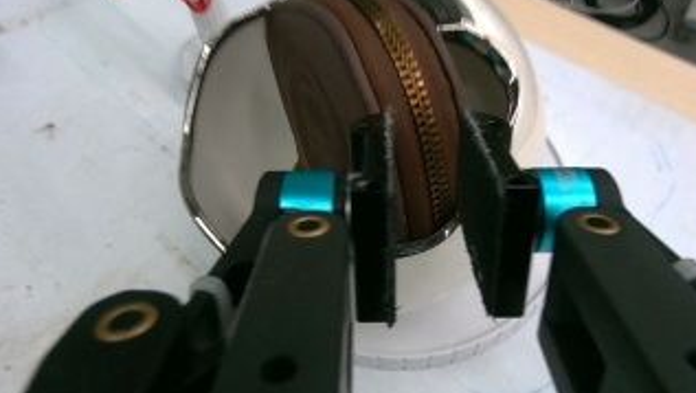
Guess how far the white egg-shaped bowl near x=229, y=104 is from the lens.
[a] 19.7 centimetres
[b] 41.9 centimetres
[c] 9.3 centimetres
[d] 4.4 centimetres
[a]
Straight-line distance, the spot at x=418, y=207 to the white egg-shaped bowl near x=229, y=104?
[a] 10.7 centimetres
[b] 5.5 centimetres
[a]
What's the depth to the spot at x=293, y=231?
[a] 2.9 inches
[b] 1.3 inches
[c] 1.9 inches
[a]
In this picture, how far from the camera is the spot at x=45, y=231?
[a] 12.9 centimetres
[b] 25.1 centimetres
[b]
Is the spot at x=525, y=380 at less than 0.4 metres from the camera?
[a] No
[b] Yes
[b]
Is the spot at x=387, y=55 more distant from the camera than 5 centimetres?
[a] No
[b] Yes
[b]
